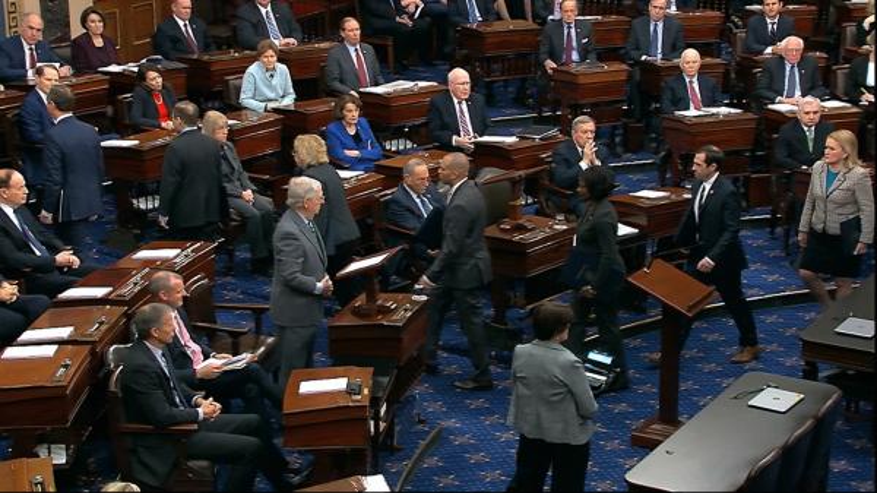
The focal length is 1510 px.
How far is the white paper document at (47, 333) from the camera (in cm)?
737.9
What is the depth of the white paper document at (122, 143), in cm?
1028.9
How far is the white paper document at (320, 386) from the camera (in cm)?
703.9
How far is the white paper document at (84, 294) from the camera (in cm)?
794.1
